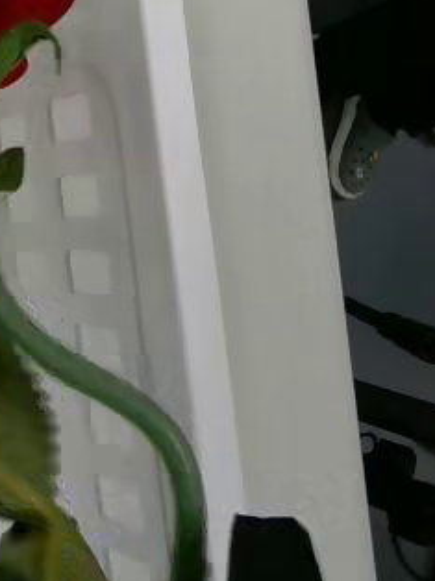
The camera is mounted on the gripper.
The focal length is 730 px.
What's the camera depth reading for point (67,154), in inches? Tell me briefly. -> 9.0 inches or so.
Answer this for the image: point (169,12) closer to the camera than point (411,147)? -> Yep
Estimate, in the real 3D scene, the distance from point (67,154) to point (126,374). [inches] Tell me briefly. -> Just about 2.8 inches.
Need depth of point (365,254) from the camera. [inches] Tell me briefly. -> 62.9 inches from the camera.
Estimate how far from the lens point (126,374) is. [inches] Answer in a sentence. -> It's 9.0 inches away.
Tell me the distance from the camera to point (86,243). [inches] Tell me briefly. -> Estimated at 9.1 inches.
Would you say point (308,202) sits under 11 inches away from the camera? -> Nope
